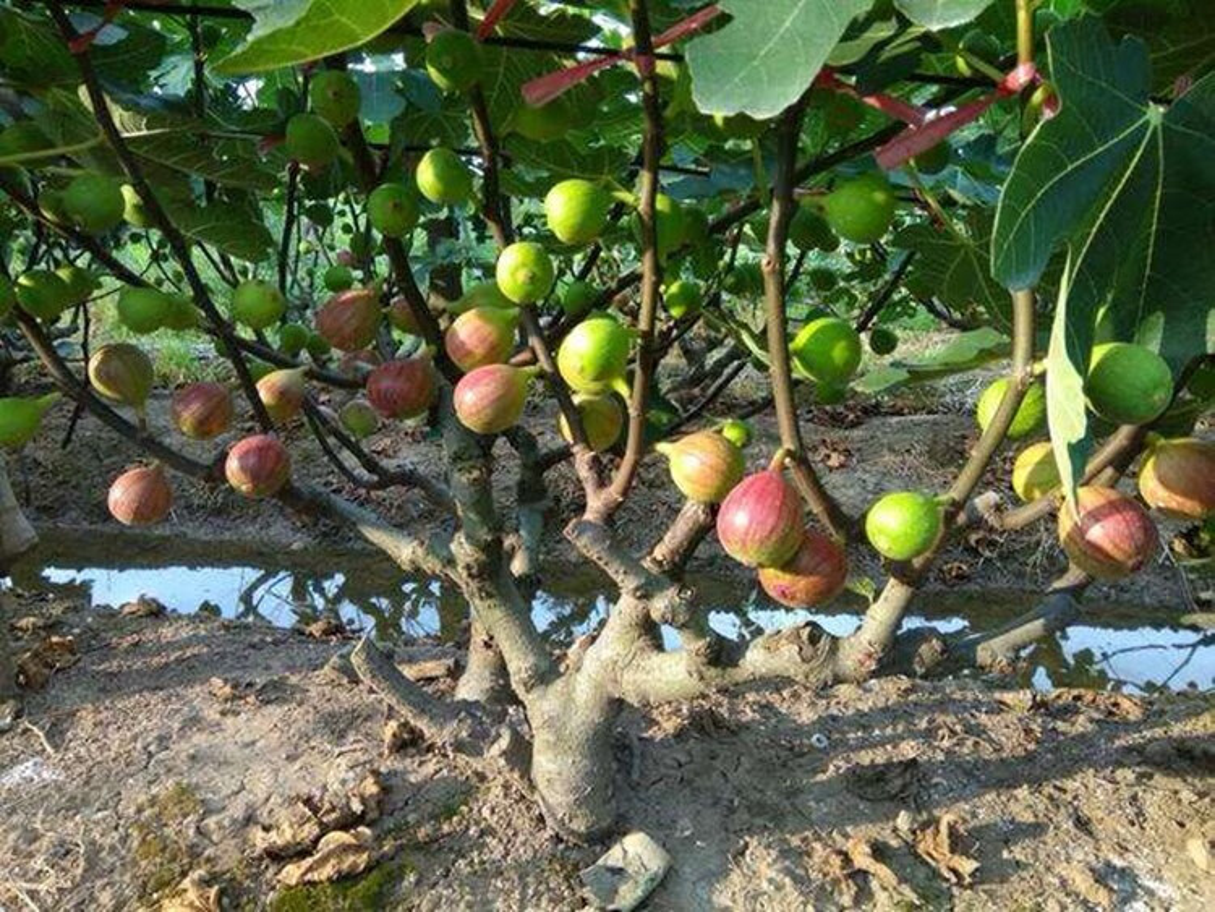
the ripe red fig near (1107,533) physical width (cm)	4.6
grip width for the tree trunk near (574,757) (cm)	4.8
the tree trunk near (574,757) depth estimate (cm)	91.2
